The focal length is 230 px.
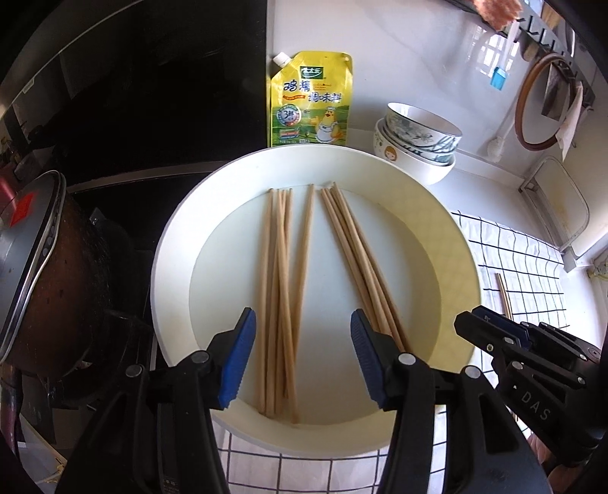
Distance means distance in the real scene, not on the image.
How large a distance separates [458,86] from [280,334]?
46.9 cm

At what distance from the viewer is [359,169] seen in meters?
0.258

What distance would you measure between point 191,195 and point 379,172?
0.671ft

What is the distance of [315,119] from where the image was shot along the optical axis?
0.318 meters

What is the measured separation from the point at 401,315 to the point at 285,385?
126mm

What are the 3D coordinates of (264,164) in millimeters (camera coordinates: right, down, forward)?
(-43, -99, 240)

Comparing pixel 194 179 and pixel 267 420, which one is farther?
pixel 194 179

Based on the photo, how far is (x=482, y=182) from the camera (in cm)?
39.8

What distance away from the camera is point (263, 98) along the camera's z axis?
241mm

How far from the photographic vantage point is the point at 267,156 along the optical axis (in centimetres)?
23.5

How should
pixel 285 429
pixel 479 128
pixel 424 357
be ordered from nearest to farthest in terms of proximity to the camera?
pixel 285 429 → pixel 424 357 → pixel 479 128

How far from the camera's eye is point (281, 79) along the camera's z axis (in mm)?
267

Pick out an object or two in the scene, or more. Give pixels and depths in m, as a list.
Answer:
- round white basin (171, 243): 0.176 m

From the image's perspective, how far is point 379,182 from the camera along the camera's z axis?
0.259 meters

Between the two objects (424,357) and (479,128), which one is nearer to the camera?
(424,357)

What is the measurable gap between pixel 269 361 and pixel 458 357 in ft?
0.523

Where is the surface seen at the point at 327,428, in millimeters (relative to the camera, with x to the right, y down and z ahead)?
(19, 140, 149)

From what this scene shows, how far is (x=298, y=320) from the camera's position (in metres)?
0.196
